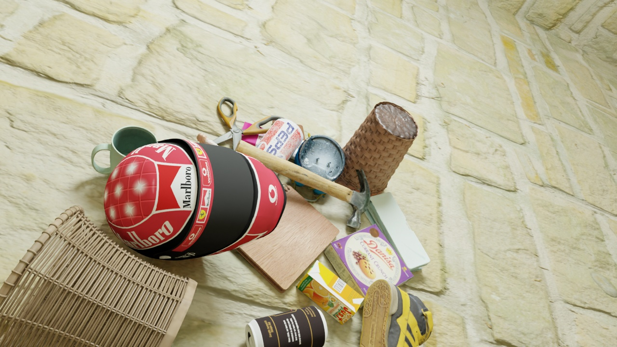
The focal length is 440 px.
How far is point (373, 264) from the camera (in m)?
0.929
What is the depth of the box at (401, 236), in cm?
103.8
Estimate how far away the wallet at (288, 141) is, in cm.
112.4
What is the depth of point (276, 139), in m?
1.073
